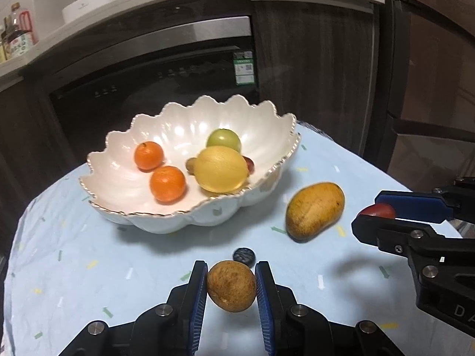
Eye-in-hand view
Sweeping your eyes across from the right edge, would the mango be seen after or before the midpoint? Before
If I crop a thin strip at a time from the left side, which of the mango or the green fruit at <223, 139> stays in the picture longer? The mango
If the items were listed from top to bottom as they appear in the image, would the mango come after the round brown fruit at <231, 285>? No
